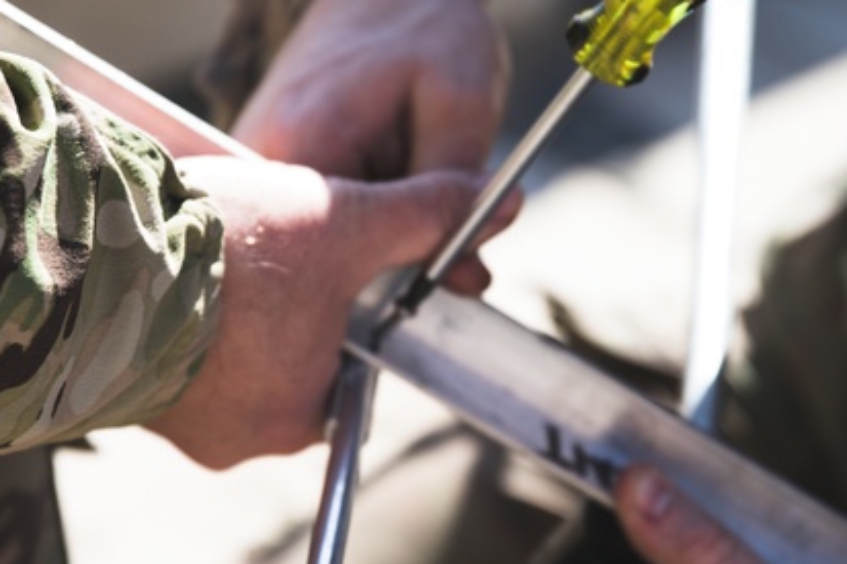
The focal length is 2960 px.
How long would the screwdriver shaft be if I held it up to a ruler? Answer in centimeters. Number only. 10.1
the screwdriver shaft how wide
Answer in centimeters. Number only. 0.7
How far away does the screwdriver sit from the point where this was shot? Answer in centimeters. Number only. 82.4
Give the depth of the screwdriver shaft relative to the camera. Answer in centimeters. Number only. 87.9
